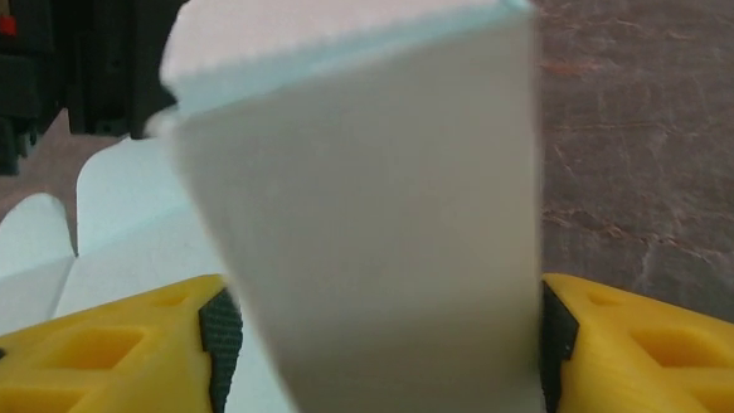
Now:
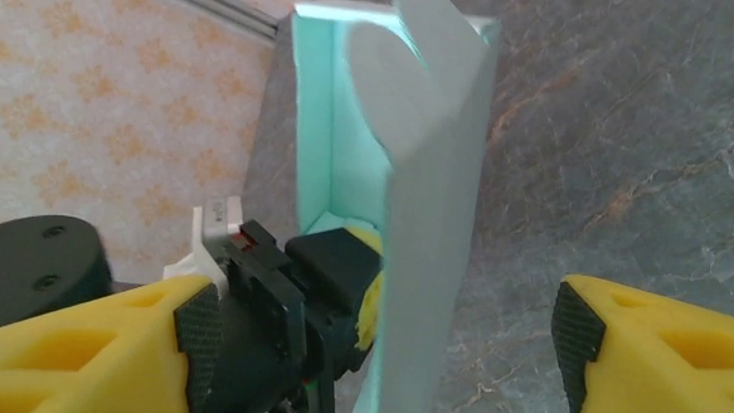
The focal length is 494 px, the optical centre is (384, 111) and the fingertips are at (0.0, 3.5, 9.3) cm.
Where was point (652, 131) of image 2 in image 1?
[606, 173]
